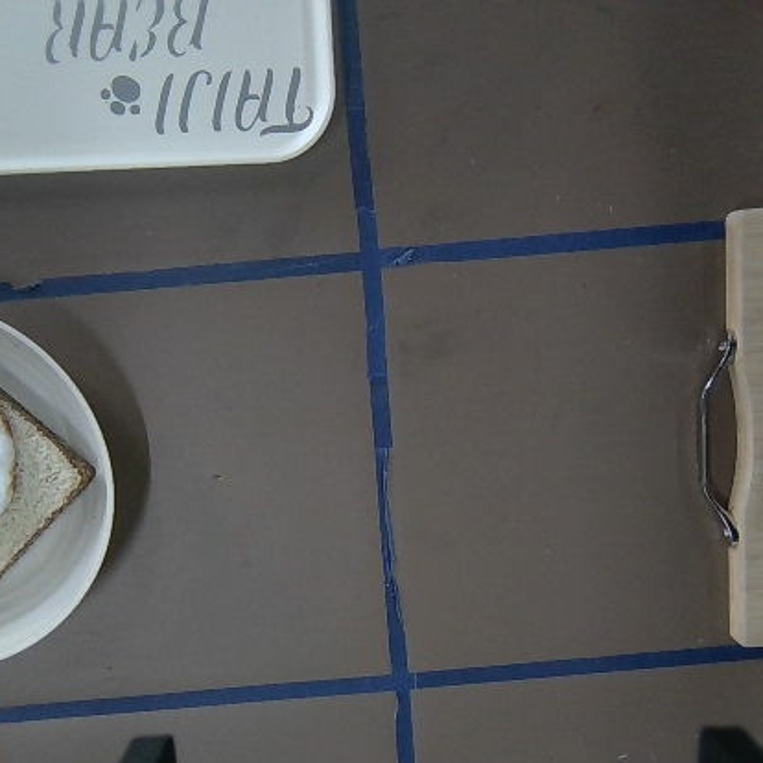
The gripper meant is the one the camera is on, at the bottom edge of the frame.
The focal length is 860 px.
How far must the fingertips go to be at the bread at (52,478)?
~345 millimeters
